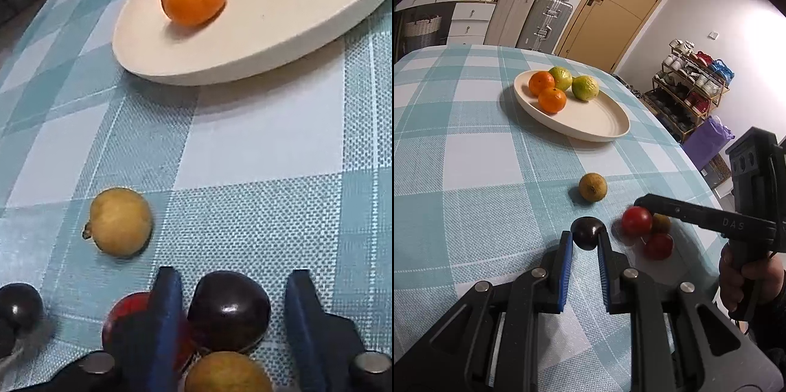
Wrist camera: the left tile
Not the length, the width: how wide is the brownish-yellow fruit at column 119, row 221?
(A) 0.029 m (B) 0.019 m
(A)
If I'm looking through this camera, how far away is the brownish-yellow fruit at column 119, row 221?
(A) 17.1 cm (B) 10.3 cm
(A)
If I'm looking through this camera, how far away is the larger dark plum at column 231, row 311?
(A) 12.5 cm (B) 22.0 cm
(A)
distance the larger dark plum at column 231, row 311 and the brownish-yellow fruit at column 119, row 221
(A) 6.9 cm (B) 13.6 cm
(A)
